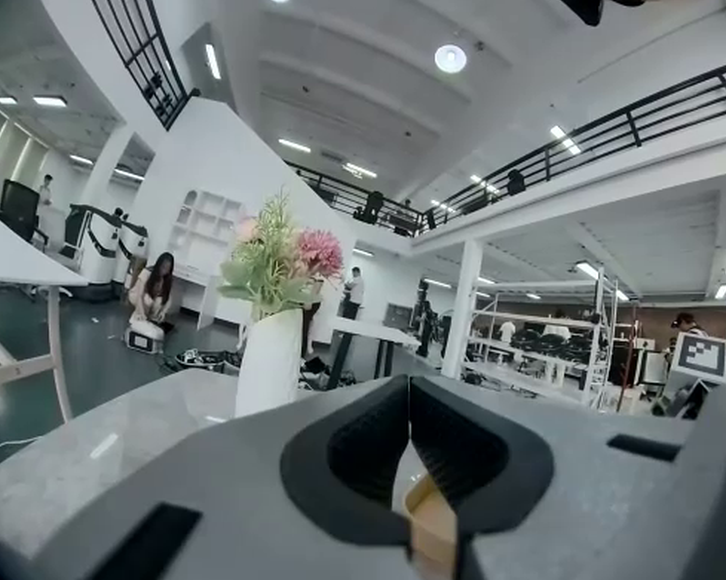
The distance between the lens and the point at [599, 150] is 5.3 ft.
In this image, the depth of the point at [245, 132] is roughly 10.3 ft.
Going straight from the point at [599, 150] to the point at [257, 373] covers 13.2 ft.
Measured from the camera, the point at [425, 135] is 17.4 ft away.
The distance between the lens and the point at [257, 230] is 0.7 ft.
The difference in camera distance, the point at [459, 128] minus the point at [257, 373], is 14.3 ft.
